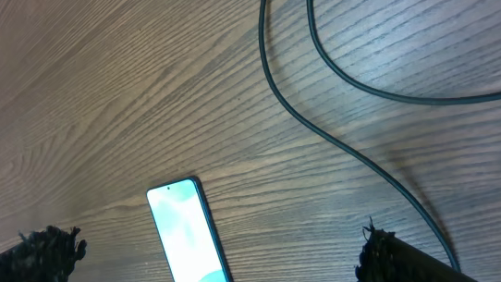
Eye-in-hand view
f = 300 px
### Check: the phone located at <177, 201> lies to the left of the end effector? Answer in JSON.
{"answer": true}

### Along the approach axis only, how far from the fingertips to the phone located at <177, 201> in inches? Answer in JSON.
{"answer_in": 7.7}

